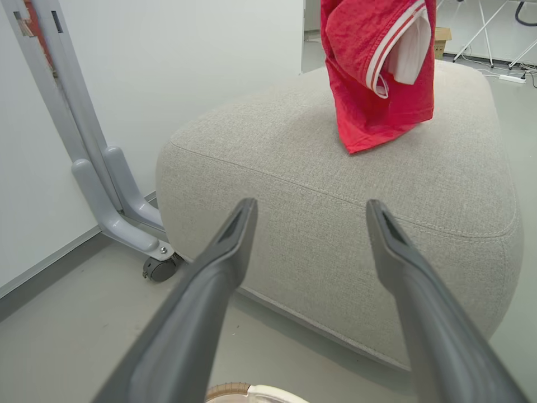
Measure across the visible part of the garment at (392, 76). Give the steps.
Real size ≈ 13.2 cm
Endpoints: (329, 76), (433, 76)
Size in the image = 433 − 329 = 104 px
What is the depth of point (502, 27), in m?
2.736
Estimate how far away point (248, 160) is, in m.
0.376
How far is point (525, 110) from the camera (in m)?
1.819
